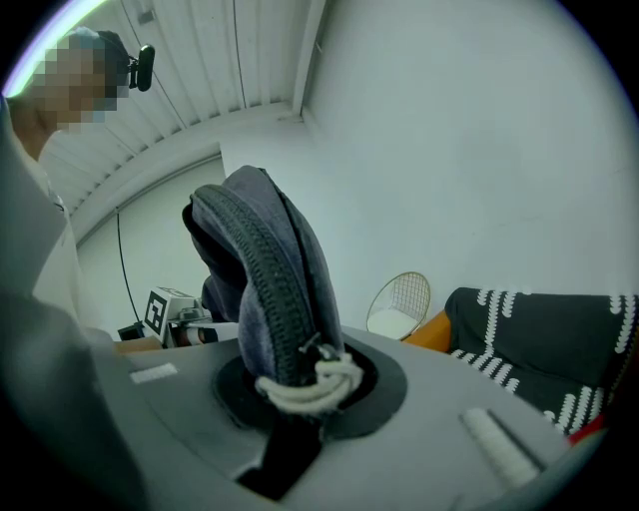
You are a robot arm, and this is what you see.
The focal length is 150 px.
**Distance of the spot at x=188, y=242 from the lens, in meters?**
1.602 meters

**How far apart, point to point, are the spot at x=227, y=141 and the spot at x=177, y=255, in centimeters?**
163.9 centimeters

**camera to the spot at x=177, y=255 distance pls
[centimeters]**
156.7 centimeters

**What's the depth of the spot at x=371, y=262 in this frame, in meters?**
1.467 meters

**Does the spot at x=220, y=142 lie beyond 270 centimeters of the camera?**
No

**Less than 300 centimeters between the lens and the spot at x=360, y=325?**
Yes

